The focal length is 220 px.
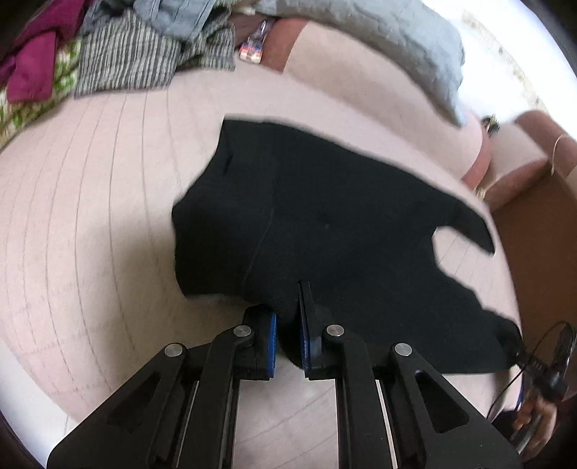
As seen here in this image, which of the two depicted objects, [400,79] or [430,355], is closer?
[430,355]

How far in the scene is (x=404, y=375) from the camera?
0.051 metres

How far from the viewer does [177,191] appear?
0.576 feet

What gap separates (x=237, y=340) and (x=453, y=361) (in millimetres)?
223

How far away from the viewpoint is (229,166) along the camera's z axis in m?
0.191

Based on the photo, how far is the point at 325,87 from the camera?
0.471 metres

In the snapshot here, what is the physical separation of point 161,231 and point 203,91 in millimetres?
266

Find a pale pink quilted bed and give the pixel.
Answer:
[90,217]

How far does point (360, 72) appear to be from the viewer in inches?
16.61

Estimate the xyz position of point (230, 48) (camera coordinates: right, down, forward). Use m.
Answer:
(-0.132, -0.441, 0.372)

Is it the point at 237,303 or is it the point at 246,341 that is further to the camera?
the point at 237,303

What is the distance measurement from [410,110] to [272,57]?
386mm

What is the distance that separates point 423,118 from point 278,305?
2.001ft

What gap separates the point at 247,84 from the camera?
34.1 cm

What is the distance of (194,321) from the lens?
126 mm

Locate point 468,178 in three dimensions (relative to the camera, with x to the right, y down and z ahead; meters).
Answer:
(0.576, -0.178, 0.503)

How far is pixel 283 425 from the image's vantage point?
105mm

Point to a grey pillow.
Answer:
(397, 40)

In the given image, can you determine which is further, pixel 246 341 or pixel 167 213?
pixel 167 213
